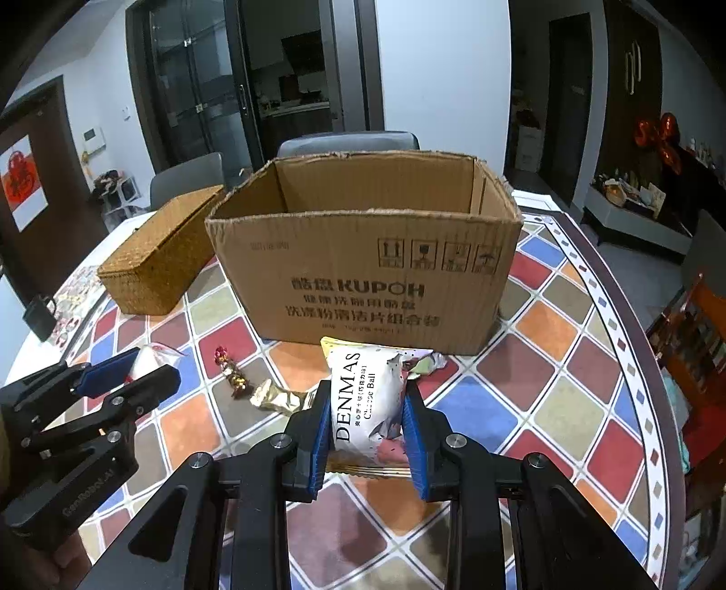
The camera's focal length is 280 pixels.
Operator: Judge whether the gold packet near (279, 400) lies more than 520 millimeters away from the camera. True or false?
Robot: False.
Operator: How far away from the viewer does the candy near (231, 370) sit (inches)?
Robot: About 9.7 inches.
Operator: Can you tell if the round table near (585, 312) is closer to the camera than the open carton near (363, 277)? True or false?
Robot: False.
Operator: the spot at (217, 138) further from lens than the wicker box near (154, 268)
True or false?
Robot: True.
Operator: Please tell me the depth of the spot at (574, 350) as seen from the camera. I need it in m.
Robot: About 0.245 meters.
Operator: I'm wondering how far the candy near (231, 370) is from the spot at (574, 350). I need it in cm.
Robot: About 36.1 centimeters.
